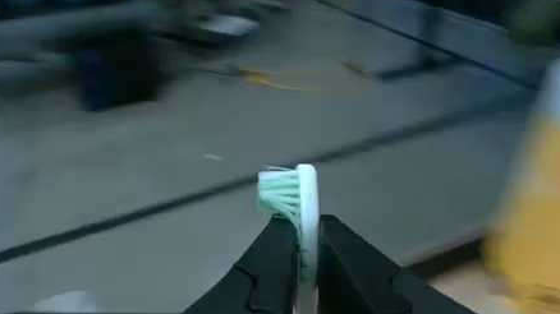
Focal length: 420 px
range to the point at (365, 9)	430.5 cm
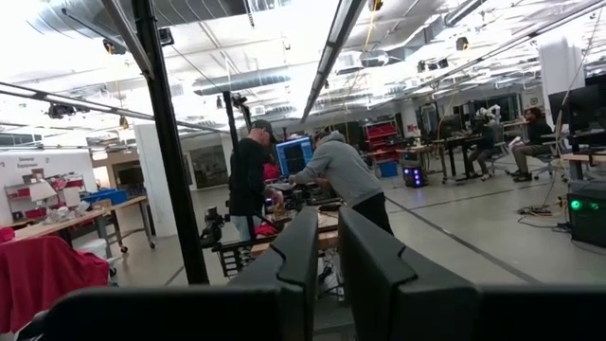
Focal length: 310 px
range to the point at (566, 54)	427.0 cm
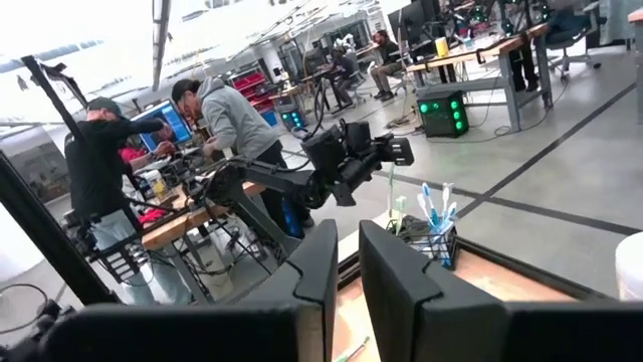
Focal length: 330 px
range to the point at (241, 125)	214.9 cm
